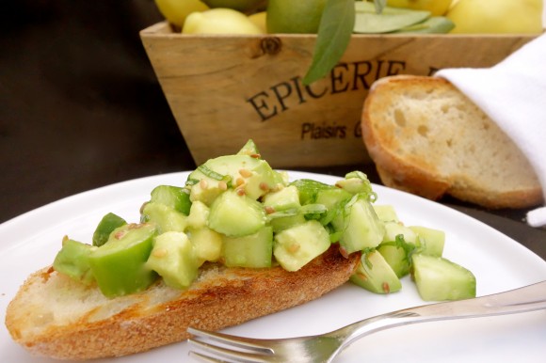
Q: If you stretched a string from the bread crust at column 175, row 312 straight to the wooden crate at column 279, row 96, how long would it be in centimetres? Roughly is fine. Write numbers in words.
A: Twenty centimetres
